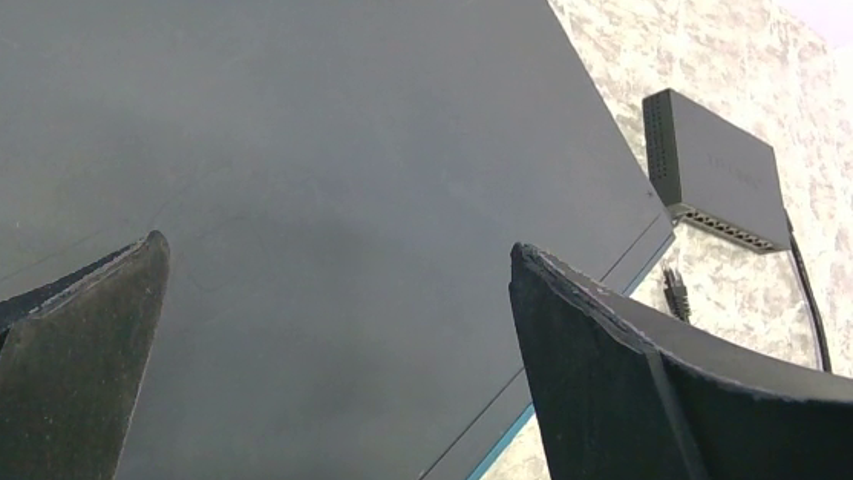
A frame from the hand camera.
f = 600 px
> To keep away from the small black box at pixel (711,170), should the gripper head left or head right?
left
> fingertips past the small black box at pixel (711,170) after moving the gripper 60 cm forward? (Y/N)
Y
